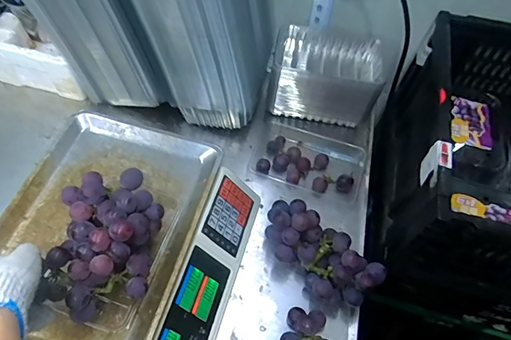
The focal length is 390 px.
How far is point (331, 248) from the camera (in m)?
0.524
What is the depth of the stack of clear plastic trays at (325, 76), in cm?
71.2
